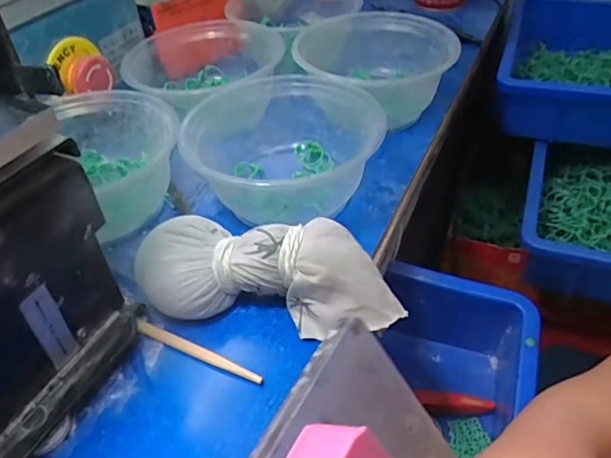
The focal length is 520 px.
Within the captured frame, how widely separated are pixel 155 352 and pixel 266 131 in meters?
0.196

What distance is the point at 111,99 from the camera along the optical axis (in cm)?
39.9

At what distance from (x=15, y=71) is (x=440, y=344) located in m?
0.366

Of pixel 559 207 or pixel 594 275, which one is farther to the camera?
pixel 559 207

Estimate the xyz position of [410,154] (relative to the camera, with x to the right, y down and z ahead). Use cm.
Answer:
(8.4, -6.0, 41.2)

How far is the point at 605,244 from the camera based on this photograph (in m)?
0.540

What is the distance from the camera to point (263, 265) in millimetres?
280

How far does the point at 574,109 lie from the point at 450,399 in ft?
1.153

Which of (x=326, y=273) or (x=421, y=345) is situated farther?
(x=421, y=345)

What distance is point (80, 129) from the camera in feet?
1.322

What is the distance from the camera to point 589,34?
2.300 ft

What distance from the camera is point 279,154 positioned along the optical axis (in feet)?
1.353

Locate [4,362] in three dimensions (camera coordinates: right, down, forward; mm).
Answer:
(-134, 59, 231)

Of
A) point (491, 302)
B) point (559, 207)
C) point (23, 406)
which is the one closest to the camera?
point (23, 406)

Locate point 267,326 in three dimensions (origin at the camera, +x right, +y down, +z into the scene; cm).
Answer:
(-2.2, 5.6, 29.7)

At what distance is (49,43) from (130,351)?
24.7 centimetres

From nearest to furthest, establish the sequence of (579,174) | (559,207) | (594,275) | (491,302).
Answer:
(491,302)
(594,275)
(559,207)
(579,174)

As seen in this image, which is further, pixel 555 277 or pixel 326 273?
pixel 555 277

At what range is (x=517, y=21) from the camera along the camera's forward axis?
0.657 metres

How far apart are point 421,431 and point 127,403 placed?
0.158 metres

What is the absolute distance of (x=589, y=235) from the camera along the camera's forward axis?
1.782ft

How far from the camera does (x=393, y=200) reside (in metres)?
0.371

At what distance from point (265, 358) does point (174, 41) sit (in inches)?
13.34
